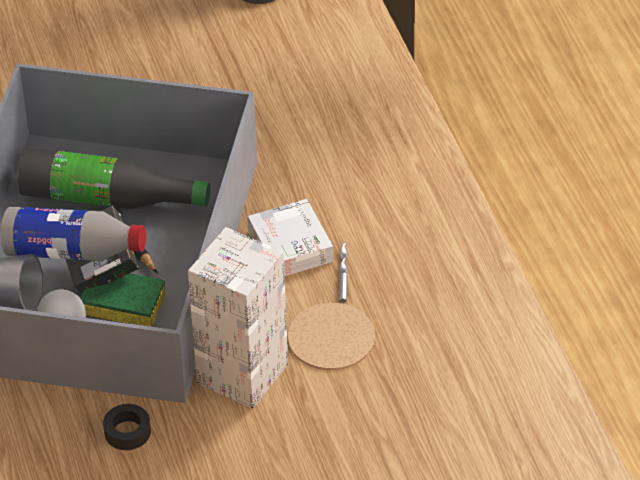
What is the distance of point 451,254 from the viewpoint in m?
3.148

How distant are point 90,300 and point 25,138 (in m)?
0.313

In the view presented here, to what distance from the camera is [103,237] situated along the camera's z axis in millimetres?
2998

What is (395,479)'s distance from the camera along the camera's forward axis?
2912 millimetres

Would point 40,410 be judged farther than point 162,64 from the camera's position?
No

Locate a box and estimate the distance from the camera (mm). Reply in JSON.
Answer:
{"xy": [239, 317], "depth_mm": 2880}

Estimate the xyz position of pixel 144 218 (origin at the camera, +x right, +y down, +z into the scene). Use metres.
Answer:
(-0.215, -0.026, 3.195)

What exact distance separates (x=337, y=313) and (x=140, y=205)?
11.47 inches

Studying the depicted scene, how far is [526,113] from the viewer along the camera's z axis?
4.623 meters

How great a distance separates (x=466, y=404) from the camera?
2985mm

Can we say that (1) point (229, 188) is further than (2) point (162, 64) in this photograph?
No

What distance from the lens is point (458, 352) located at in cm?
304.0

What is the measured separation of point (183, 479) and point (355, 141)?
0.574 m

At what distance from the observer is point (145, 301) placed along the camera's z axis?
3065 millimetres

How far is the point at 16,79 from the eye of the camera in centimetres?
320.9

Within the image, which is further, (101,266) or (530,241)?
(530,241)

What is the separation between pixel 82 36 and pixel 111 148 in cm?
22.0

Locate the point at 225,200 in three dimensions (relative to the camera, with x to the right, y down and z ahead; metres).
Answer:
(-0.112, -0.047, 3.080)
